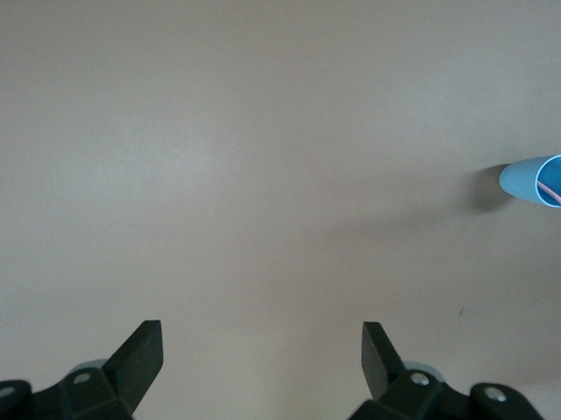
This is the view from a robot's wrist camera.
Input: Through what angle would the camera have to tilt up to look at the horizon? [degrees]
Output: 83°
